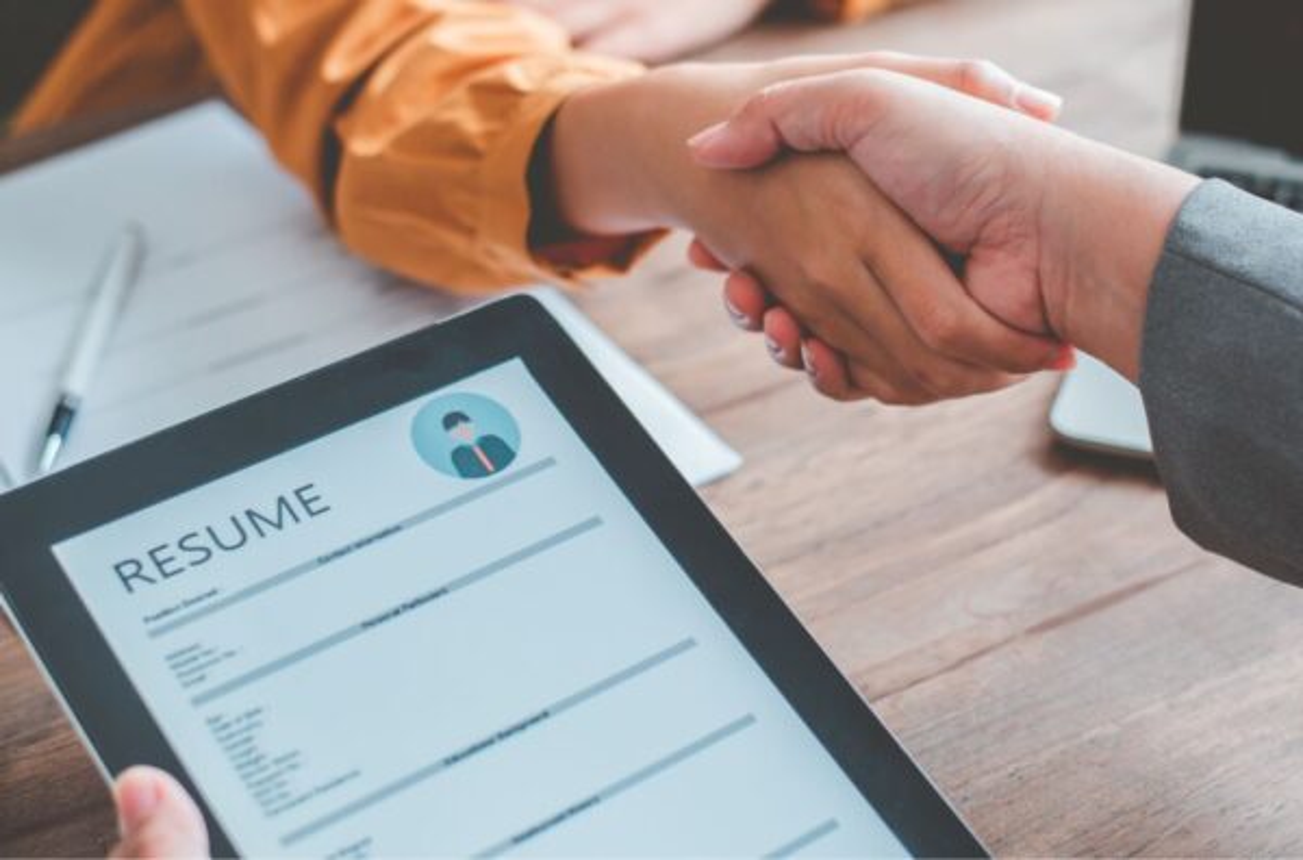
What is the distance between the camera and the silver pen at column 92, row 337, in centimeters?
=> From the lens, the silver pen at column 92, row 337 is about 101.0 cm away.
